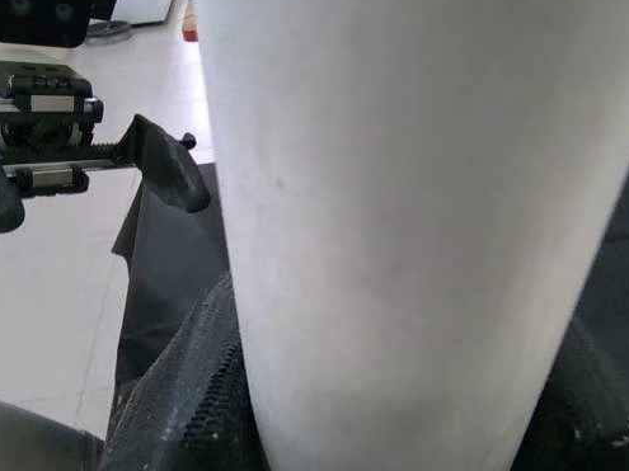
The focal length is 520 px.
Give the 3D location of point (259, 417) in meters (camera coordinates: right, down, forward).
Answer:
(-0.007, 0.022, 0.063)

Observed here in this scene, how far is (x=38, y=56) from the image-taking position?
0.812 ft

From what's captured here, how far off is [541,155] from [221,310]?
0.046m

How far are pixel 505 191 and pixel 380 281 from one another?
15 millimetres

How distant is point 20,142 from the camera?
260 millimetres

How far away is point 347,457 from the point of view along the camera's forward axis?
0.058 metres

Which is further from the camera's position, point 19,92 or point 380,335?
point 19,92

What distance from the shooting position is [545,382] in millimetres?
62

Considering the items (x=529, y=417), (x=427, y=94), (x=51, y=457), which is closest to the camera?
(x=427, y=94)

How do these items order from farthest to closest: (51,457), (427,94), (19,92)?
(51,457) > (19,92) > (427,94)

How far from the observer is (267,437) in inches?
2.50

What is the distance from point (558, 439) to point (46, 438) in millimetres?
436

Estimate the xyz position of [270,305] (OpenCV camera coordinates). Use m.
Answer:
(-0.005, 0.007, 0.054)

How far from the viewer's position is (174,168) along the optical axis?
0.852 ft

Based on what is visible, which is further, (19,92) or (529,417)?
(19,92)

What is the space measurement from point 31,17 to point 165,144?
0.274 ft

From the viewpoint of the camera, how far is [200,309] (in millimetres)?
75

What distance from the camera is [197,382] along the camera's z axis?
0.061 m

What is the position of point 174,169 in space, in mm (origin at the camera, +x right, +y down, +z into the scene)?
(-71, -34, 259)

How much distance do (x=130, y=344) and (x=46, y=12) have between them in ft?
0.540

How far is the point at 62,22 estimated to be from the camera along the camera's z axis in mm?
243

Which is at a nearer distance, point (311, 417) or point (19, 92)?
point (311, 417)
